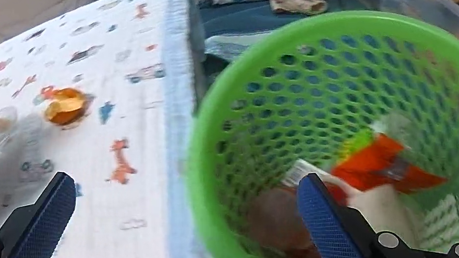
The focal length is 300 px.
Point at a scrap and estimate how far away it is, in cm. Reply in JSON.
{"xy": [66, 106], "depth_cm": 33.0}
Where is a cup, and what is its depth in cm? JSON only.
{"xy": [0, 126], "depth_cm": 32.7}
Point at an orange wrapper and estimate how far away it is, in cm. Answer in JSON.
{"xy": [386, 167], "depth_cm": 23.8}
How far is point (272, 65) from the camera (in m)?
0.286
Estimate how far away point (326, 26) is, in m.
0.270
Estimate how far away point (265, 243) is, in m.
0.221
